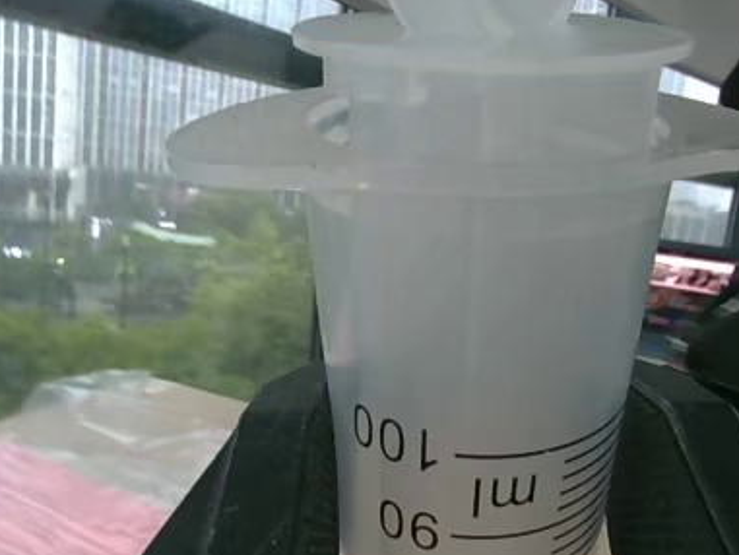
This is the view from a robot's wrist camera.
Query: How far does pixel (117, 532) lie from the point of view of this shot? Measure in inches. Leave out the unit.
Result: 14.7
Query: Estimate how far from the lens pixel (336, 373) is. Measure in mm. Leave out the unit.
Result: 79
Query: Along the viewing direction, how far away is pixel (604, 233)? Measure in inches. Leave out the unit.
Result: 2.7
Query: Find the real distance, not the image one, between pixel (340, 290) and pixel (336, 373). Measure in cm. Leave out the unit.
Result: 1.0
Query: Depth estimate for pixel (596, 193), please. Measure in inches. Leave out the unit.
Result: 2.6
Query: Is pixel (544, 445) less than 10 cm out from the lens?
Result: Yes.
